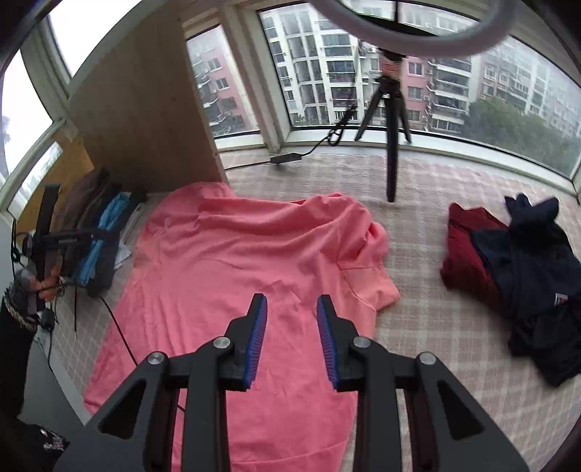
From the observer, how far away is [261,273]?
30.6 centimetres

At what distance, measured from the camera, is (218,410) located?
4.8cm

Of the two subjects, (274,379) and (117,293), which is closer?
(274,379)

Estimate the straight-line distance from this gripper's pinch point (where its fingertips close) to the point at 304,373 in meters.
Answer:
0.147

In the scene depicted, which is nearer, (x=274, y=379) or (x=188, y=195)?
(x=274, y=379)

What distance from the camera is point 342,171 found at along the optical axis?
1.259ft

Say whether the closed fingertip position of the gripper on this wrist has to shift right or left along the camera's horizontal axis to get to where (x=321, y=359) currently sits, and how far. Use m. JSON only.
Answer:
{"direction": "right", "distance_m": 0.033}

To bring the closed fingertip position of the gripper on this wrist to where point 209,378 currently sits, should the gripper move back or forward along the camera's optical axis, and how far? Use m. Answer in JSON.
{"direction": "back", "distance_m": 0.070}

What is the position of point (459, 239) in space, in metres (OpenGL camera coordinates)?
(0.229, 0.004, -0.242)

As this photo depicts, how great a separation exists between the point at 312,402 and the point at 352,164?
1.251 ft

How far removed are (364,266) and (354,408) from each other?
0.172 metres

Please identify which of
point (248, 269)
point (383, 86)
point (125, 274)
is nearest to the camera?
point (383, 86)

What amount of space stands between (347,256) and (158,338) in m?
0.310

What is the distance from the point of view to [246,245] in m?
0.335

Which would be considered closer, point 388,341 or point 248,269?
point 388,341

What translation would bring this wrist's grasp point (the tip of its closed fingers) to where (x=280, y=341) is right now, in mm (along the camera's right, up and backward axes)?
(-15, -82, -121)

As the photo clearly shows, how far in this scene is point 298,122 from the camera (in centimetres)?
43.7

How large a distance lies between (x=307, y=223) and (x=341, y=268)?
0.276 ft

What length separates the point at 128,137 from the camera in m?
0.375

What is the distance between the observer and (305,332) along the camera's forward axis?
0.250 metres

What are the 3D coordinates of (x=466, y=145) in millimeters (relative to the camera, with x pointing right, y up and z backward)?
(369, 205, -332)

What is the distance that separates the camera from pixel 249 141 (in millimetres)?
486

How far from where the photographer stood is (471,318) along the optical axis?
202 millimetres

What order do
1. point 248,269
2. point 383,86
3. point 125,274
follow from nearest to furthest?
point 383,86 < point 248,269 < point 125,274

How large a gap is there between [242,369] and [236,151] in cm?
51.9

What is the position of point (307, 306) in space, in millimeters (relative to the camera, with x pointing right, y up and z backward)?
(20, -79, -265)

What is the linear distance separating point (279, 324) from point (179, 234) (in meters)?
0.255
